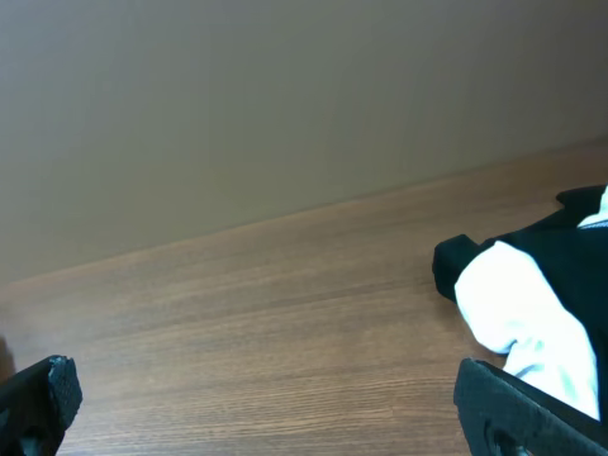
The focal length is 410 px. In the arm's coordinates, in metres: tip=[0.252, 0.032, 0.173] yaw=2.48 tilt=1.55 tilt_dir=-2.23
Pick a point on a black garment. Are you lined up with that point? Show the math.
Black garment: pixel (607, 266)
Spot straight below the gripper: below the picture
Offset right in the picture ≈ 0.225 m
Offset up in the picture ≈ 0.206 m
Picture right, in the arm's axes = (cos(yaw), sin(yaw)) = (cos(2.48), sin(2.48)) = (-0.789, 0.614)
Picture up, in the arm's axes = (-sin(yaw), cos(yaw)) = (-0.614, -0.789)
Move = offset right × picture right + offset up × picture up = 0.225 × (-0.789, 0.614) + 0.206 × (-0.614, -0.789) = (-0.304, -0.024) m
New position = tip + move = (0.252, 0.032) + (-0.304, -0.024) = (-0.052, 0.008) m
Length of the move = √((-0.304)² + (-0.024)²) = 0.305 m
Lined up (within 0.02 m)? 0.305 ≥ 0.02, so no
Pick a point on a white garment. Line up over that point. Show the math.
White garment: pixel (522, 324)
Spot straight below the gripper: below the picture
Offset right in the picture ≈ 0.134 m
Offset up in the picture ≈ 0.156 m
Picture right, in the arm's axes = (cos(yaw), sin(yaw)) = (cos(2.48), sin(2.48)) = (-0.789, 0.614)
Picture up, in the arm's axes = (-sin(yaw), cos(yaw)) = (-0.614, -0.789)
Move = offset right × picture right + offset up × picture up = 0.134 × (-0.789, 0.614) + 0.156 × (-0.614, -0.789) = (-0.202, -0.041) m
New position = tip + move = (0.252, 0.032) + (-0.202, -0.041) = (0.050, -0.009) m
Length of the move = √((-0.202)² + (-0.041)²) = 0.206 m
Already lined up (within 0.02 m)? 0.206 ≥ 0.02, so no
